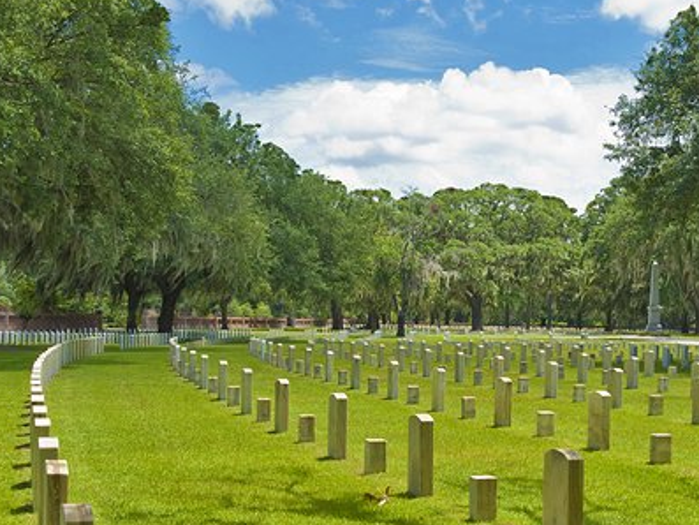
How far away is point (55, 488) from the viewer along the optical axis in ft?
17.9

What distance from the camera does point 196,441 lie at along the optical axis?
12.1 m

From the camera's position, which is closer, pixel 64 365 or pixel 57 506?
pixel 57 506

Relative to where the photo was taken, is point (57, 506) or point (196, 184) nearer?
point (57, 506)

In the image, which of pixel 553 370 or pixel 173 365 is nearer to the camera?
pixel 553 370

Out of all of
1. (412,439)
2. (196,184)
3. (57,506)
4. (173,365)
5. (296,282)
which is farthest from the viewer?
(296,282)

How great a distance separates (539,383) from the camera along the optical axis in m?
21.7

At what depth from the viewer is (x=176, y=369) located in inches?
973

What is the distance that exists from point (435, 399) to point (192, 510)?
323 inches

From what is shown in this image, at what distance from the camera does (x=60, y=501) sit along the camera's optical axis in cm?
546

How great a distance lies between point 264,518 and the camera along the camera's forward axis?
774 cm

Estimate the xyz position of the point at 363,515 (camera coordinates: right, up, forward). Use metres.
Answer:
(0.11, -2.00, 7.87)

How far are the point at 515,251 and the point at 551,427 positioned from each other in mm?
65191

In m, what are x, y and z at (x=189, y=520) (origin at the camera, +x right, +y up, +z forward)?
(-1.22, -1.97, 7.70)

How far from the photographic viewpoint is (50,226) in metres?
30.8

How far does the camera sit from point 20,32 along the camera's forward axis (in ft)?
77.7

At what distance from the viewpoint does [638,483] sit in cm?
907

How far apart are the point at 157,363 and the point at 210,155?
54.3 feet

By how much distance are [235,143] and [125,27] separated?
22.0 meters

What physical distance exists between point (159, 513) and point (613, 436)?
22.0ft

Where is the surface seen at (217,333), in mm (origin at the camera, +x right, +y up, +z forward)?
(-6823, -3752, 53040)

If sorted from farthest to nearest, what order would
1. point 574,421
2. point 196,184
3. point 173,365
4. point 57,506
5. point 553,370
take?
point 196,184, point 173,365, point 553,370, point 574,421, point 57,506

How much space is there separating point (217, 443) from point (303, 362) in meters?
14.4
